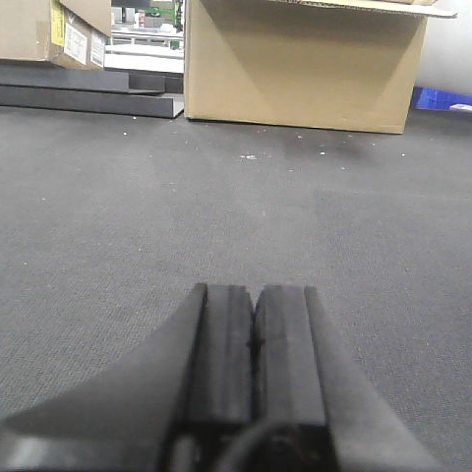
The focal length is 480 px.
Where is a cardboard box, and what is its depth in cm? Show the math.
Location: (313, 63)
Edge pixels: (186, 53), (416, 69)
Apparent span = √((416 - 186)² + (69 - 53)²) = 231 px
Physical span ≈ 43.9 cm
Depth = focal length × physical span / apparent span = 480 × 43.9 / 231 = 91.2 cm
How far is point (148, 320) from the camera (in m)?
0.347
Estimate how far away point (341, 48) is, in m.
0.914
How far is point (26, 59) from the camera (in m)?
0.893
